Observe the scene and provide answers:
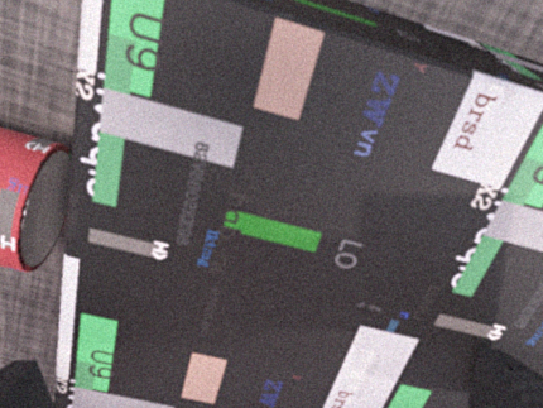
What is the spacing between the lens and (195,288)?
0.353 ft

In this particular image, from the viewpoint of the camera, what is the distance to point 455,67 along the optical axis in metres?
0.085

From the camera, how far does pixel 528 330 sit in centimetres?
10.8

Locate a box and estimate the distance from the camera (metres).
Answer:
(313, 252), 0.102 metres

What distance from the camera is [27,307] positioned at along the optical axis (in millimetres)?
174

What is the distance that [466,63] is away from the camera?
0.298 feet

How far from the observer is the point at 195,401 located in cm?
12.3

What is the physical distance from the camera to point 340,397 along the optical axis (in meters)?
0.120

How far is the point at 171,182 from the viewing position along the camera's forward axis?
0.097m

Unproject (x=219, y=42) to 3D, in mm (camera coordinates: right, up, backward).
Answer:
(-8, 25, -85)

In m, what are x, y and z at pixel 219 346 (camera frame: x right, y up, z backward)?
(-0.011, -0.031, -0.114)
